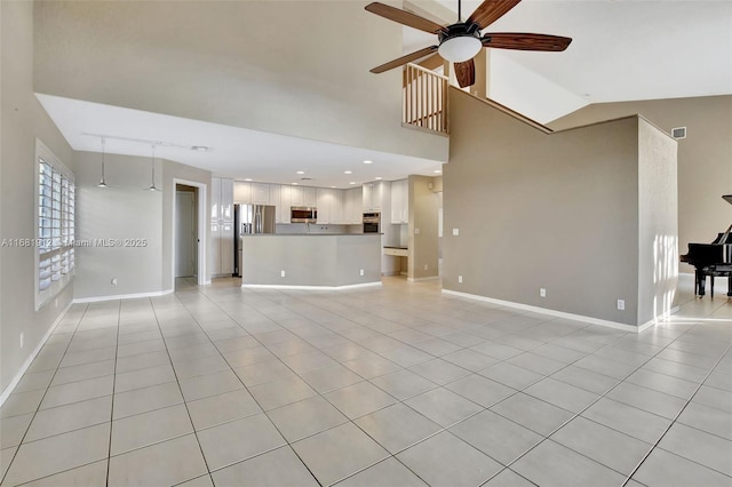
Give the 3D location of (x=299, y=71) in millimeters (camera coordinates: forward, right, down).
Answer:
(4477, -896, -2304)

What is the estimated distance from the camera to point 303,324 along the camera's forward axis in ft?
13.8

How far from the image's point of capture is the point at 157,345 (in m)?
3.41

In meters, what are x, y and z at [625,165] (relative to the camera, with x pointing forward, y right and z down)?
(3.96, 3.07, -0.93)

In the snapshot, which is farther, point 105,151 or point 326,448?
point 105,151

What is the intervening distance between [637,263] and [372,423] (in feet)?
12.3

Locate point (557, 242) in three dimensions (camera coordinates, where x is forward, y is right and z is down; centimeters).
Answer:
(465, 266, -1)

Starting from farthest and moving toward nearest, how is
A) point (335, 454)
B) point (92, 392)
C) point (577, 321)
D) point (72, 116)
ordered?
point (577, 321) → point (72, 116) → point (92, 392) → point (335, 454)

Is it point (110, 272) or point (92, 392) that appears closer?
point (92, 392)

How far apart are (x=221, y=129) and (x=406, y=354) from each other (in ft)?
11.4

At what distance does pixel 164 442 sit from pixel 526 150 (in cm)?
535

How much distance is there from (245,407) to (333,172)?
18.6 feet

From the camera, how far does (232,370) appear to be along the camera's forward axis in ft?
9.19

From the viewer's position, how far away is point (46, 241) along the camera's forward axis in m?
3.52

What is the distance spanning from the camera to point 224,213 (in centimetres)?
811

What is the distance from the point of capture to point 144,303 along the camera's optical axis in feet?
17.6

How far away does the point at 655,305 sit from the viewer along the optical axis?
4305 mm

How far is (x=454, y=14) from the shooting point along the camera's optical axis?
259 inches

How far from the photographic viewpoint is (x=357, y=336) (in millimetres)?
3727

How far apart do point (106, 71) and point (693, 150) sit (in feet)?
32.7

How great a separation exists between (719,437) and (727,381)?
112 cm

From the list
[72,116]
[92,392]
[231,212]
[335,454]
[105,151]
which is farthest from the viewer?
[231,212]

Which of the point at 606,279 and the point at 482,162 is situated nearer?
the point at 606,279
